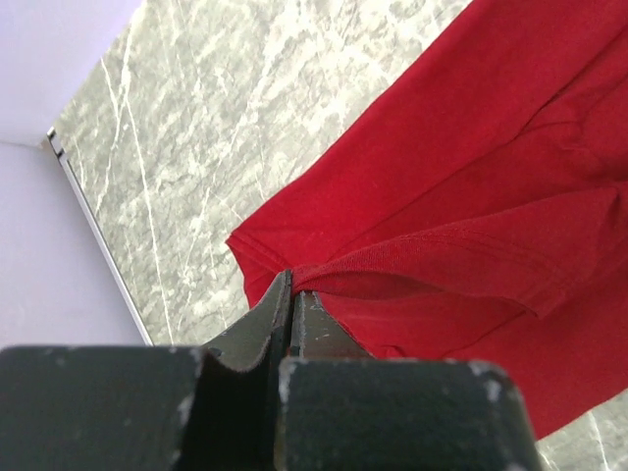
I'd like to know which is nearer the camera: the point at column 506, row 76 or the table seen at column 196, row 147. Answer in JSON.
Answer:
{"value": "point at column 506, row 76"}
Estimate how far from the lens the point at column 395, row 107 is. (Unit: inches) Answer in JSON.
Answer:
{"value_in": 11.1}
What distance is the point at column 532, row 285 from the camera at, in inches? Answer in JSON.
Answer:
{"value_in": 9.2}
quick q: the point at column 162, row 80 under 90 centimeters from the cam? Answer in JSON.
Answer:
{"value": true}
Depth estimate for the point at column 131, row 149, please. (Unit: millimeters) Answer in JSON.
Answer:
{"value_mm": 413}
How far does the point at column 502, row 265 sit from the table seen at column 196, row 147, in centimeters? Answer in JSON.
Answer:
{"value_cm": 28.9}
